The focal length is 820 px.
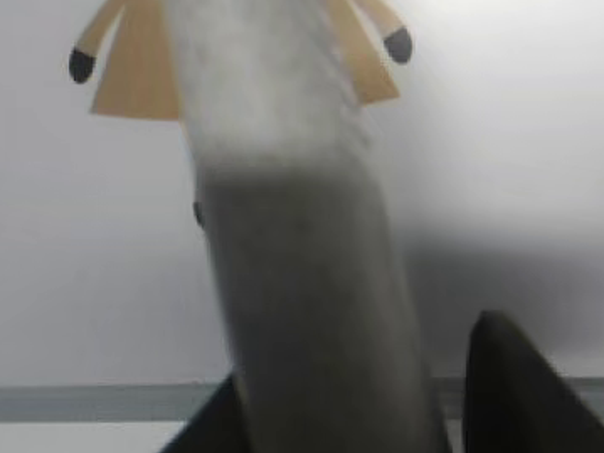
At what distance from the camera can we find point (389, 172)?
0.159m

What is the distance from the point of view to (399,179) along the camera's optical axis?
0.519ft

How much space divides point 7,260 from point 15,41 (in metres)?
0.046

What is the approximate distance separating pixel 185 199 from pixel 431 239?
0.051 meters

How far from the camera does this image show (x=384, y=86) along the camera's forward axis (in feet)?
0.511

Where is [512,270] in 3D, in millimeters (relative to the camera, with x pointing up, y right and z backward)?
(-8, 40, -156)

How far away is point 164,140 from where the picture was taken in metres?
0.170

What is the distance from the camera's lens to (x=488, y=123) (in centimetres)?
15.2

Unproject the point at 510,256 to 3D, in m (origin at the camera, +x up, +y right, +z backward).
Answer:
(-0.006, 0.040, -0.155)

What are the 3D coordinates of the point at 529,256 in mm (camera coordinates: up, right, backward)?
(-6, 43, -154)

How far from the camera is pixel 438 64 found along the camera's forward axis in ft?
0.499

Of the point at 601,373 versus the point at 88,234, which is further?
the point at 88,234

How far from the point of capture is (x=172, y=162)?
6.70 inches

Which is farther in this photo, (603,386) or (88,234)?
(88,234)

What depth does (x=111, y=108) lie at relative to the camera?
0.563ft

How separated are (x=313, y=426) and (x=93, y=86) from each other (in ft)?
0.337

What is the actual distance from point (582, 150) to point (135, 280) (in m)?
0.094

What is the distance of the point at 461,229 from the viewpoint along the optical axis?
157 mm

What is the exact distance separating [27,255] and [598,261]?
118 mm

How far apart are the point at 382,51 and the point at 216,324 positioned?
6.5cm

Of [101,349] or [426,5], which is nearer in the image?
[426,5]
